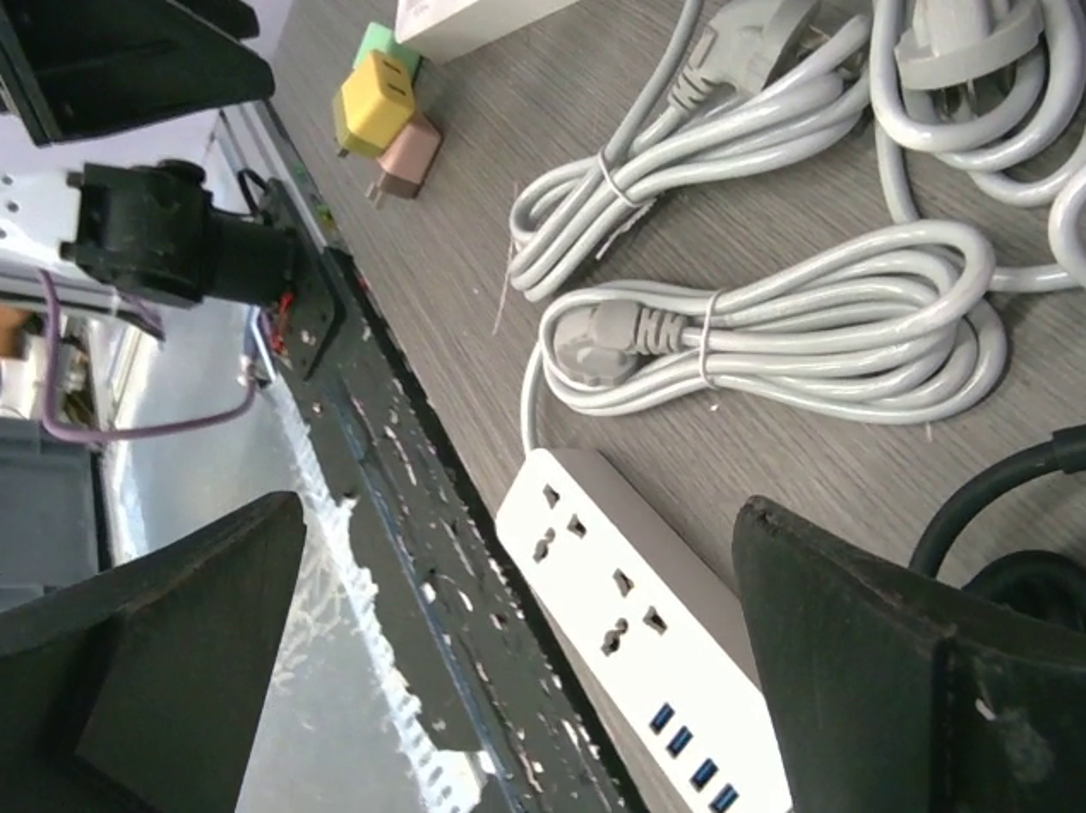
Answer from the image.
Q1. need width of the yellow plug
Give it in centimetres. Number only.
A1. 5.9

